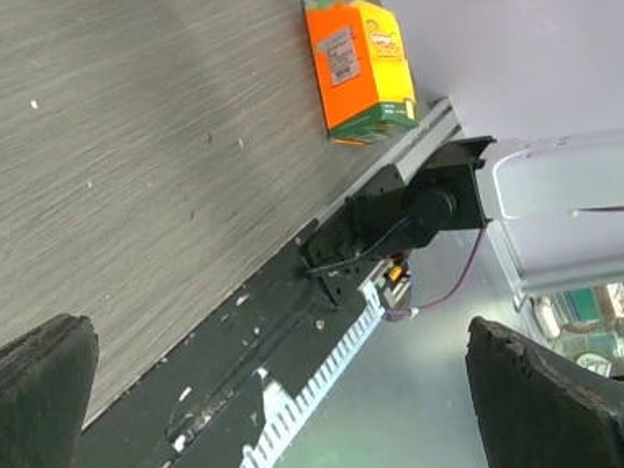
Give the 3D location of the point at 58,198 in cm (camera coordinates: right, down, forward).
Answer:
(-16.5, -2.3, 41.2)

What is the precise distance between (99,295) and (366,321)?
0.294 m

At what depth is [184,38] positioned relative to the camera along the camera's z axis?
53.0 centimetres

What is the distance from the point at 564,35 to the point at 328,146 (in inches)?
13.56

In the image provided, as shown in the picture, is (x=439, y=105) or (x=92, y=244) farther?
(x=439, y=105)

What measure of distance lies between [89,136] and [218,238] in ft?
0.421

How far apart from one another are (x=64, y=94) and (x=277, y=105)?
0.221m

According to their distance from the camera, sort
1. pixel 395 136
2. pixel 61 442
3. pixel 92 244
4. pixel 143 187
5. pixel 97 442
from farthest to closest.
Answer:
pixel 395 136 > pixel 143 187 > pixel 92 244 > pixel 97 442 > pixel 61 442

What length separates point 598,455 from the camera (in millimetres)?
88

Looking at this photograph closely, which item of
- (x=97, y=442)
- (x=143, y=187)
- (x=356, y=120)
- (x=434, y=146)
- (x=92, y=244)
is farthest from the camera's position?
(x=434, y=146)

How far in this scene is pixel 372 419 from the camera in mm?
609

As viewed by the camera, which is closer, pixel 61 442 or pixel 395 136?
pixel 61 442

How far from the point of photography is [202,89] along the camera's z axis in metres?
0.534

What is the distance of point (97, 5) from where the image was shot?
46.9 cm

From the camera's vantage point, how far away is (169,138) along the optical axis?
1.623 ft

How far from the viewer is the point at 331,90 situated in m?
0.650

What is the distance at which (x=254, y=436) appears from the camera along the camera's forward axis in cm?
49.2

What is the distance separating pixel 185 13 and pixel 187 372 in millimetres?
295

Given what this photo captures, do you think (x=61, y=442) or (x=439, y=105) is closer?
(x=61, y=442)

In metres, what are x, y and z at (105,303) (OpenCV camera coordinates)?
(-0.138, 0.046, 0.423)

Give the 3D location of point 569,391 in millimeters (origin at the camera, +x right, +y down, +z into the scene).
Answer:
(38, 24, 96)

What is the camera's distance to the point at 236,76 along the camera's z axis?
57.0 centimetres

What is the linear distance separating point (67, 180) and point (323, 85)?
315 mm
